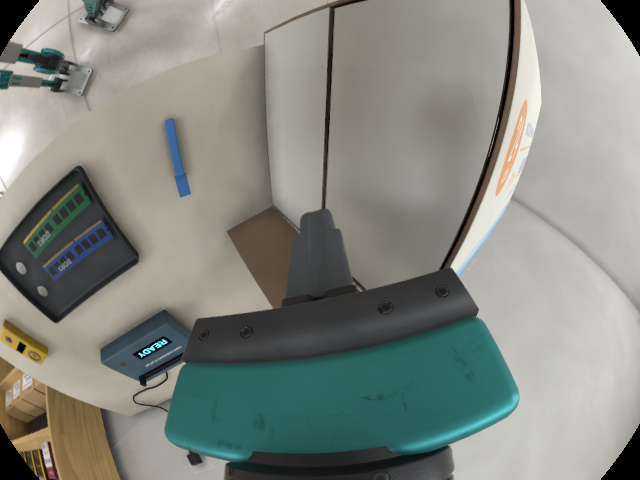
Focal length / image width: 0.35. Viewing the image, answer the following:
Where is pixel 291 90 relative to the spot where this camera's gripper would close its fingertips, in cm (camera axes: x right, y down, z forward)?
(-2.8, -13.9, 3.1)

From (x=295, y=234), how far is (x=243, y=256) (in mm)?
71

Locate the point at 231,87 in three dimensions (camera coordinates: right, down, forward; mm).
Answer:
(-103, -177, 201)

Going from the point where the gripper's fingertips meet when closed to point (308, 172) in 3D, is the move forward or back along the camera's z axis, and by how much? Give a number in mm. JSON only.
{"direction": "forward", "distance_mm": 64}

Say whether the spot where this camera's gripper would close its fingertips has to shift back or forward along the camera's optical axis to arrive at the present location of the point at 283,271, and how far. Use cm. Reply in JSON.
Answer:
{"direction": "forward", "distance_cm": 8.6}

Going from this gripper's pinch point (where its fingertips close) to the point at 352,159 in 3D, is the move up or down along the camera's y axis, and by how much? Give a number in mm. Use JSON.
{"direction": "up", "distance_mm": 53}

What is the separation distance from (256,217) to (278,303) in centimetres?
14.8

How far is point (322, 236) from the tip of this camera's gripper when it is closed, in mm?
38

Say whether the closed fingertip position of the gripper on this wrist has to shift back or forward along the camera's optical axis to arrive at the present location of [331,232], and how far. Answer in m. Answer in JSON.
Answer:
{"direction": "back", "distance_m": 0.037}

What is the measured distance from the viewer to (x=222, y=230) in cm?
30.5

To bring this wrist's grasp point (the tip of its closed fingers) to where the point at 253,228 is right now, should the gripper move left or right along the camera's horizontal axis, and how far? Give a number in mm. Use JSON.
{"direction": "left", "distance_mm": 91}

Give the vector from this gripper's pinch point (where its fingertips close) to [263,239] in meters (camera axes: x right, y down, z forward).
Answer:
(-0.072, 0.008, 0.126)

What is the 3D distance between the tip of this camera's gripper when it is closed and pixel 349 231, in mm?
52

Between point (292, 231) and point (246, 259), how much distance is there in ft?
0.224

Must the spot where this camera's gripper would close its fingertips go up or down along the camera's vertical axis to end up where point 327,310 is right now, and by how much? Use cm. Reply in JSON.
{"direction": "down", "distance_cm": 2.9}

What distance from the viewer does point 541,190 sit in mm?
758

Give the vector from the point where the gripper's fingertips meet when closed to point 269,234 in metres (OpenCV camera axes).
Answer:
(-0.066, 0.001, 0.131)

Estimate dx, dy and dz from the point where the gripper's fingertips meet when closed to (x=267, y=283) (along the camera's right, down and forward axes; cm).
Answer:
(-5.6, 5.5, 7.7)

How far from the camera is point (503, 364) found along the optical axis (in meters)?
0.033

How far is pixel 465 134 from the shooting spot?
0.085m
